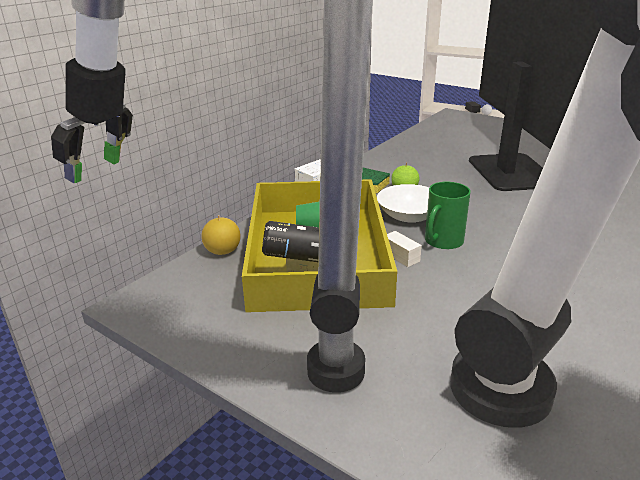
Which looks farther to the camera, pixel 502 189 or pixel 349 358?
pixel 502 189

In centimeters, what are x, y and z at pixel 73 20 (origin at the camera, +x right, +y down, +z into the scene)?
(-50.7, -45.1, 114.1)

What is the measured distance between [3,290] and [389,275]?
2.738 ft

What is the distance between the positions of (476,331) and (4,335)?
2247mm

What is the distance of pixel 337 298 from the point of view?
0.715 meters

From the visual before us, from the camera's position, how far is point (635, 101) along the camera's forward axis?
14.88 inches

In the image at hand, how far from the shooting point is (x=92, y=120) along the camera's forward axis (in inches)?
24.25

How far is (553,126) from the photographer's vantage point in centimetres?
123.0

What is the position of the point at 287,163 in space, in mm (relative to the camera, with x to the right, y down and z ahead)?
(-109, -256, 1858)

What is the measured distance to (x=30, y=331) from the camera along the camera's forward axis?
49.84 inches

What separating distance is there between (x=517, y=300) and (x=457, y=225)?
1.495 feet

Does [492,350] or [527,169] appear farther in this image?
[527,169]

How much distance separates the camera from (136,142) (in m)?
1.350

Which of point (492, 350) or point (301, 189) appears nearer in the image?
point (492, 350)

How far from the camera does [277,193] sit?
125.8 centimetres

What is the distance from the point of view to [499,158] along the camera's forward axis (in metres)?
1.460

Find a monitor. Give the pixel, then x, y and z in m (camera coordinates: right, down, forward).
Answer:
[537, 78], at (0.504, -0.374, 1.285)

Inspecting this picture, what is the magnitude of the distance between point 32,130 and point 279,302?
0.644m

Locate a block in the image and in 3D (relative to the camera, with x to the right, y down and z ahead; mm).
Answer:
(404, 249), at (162, 18, 1065)
